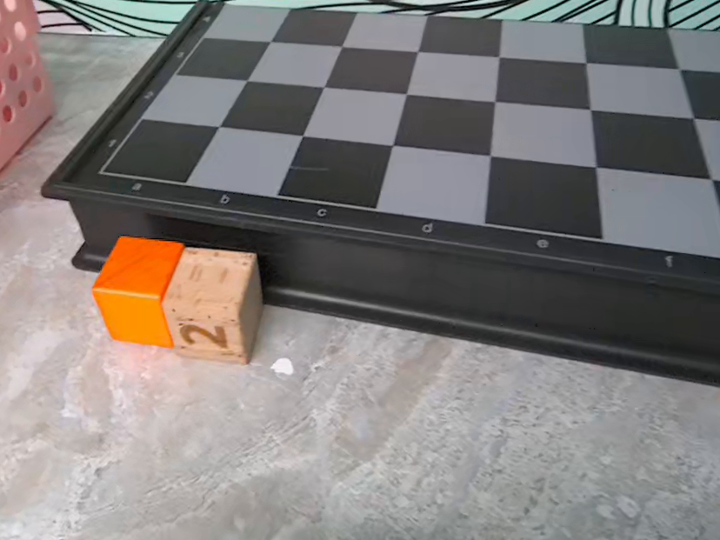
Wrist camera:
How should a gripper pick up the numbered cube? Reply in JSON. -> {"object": "numbered cube", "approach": "from above", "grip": "gently on two opposite free sides", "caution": "avoid bumping whatever is touching it"}
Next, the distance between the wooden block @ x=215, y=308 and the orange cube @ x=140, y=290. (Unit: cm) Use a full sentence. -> As the crow flies, the wooden block @ x=215, y=308 to the orange cube @ x=140, y=290 is 3.1cm.
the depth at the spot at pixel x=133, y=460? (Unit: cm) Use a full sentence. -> The spot at pixel x=133, y=460 lies at roughly 19.3cm from the camera.
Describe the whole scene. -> A black-framed board with dark and grey squares rests on a grey, marbled surface. An orange cube and a light brown cube sit side by side against its front edge. Part of a pink item with holes shows at the left, and a pale green backdrop with black curved lines is behind.
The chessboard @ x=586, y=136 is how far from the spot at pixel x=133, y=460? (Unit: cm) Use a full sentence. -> The vector from the spot at pixel x=133, y=460 to the chessboard @ x=586, y=136 has a length of 21.1cm.
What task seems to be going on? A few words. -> Possibly picking or arranging small cubes
